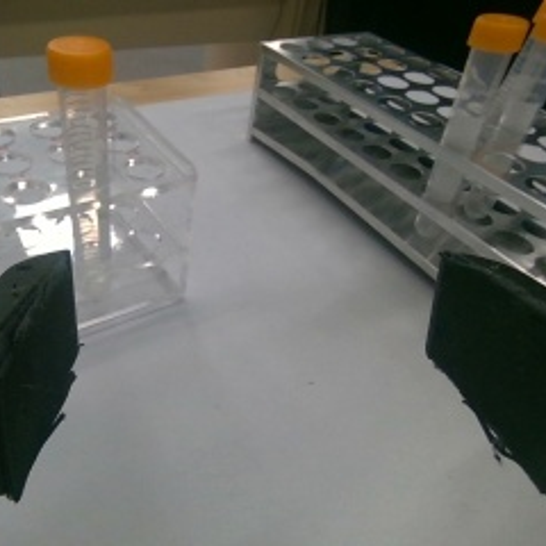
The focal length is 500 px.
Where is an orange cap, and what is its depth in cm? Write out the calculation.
Pixel: (80, 53)
Endpoints: (48, 62), (110, 62)
Apparent size = 110 - 48 = 62 px
Actual size ≈ 1.9 cm
Depth = focal length * actual size / apparent size = 500 * 1.9 / 62 = 15.3 cm
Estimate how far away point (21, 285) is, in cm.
8.0
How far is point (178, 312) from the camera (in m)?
0.24
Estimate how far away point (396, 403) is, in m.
0.21
